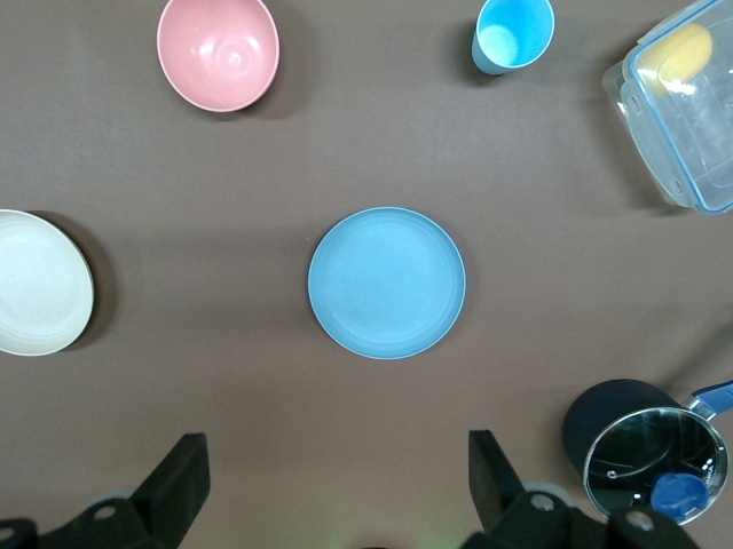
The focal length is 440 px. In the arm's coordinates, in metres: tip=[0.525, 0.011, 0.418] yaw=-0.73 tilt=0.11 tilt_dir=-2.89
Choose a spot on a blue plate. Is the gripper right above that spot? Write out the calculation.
Blue plate: pixel (387, 273)
Where the gripper would land: (378, 255)
Offset right in the image ≈ 0.012 m
Offset up in the image ≈ -0.024 m
Image right, in the arm's axes = (cos(yaw), sin(yaw)) = (cos(-0.73), sin(-0.73)) = (0.745, -0.667)
Image up, in the arm's axes = (-sin(yaw), cos(yaw)) = (0.667, 0.745)
Move = offset right · image right + offset up · image up = 0.012 · (0.745, -0.667) + (-0.024) · (0.667, 0.745) = (-0.007, -0.026) m
Goal = tip + move = (0.525, 0.011) + (-0.007, -0.026) = (0.518, -0.015) m
Distance to move = √((-0.007)² + (-0.026)²) = 0.027 m
Lined up (within 0.02 m)? 0.027 ≥ 0.02, so no
